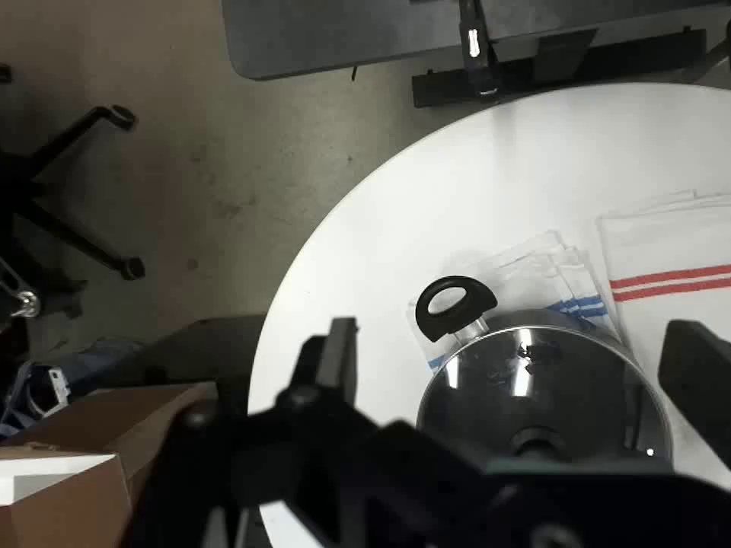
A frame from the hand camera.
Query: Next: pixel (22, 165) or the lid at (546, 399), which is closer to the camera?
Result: The closer one is the lid at (546, 399).
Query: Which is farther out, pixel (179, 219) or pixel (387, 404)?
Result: That's pixel (179, 219).
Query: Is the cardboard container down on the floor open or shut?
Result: Open
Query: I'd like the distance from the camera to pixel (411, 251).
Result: 66.9 cm, roughly.
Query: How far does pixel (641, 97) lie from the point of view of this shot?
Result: 56.5 cm from the camera.
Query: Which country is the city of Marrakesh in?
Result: Marrakesh is in Morocco.
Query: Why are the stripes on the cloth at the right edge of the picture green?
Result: They're red, not green.
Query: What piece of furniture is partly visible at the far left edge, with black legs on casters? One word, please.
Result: Chair
